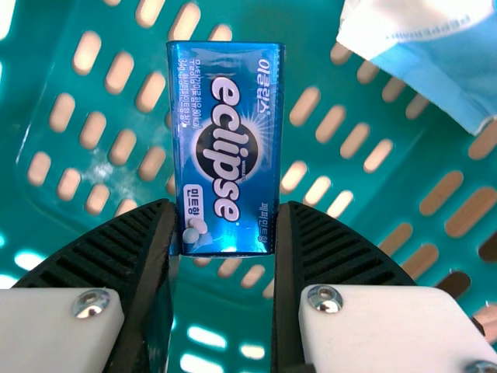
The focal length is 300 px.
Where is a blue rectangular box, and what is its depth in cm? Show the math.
Location: (225, 83)
Edge pixels: (221, 256), (226, 42)
Apparent size = sqrt((226 - 221)**2 + (256 - 42)**2) = 214 px
Actual size ~ 7.8 cm
Depth = focal length * actual size / apparent size = 300 * 7.8 / 214 = 10.9 cm
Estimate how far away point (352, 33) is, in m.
0.12
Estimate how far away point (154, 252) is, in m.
0.09
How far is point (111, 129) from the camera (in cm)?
16.8
